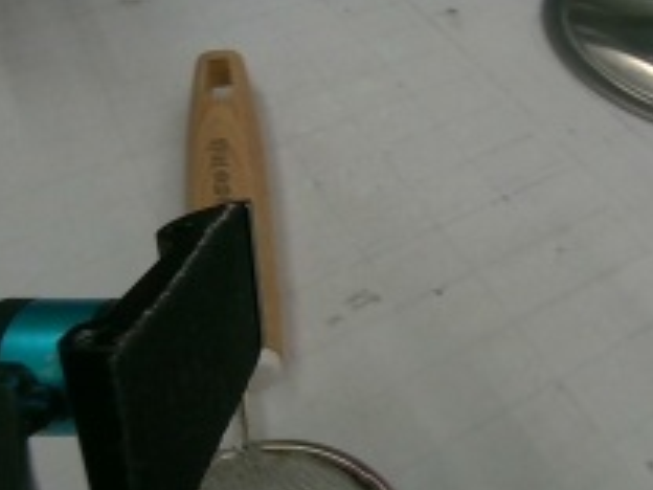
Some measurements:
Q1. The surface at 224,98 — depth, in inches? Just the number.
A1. 8.7

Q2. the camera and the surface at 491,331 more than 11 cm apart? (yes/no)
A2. yes

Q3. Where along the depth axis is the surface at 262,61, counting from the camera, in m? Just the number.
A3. 0.266

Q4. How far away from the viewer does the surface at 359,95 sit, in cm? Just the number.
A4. 24.6

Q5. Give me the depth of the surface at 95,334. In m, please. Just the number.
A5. 0.070

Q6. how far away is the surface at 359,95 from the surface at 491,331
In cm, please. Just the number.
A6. 10.8

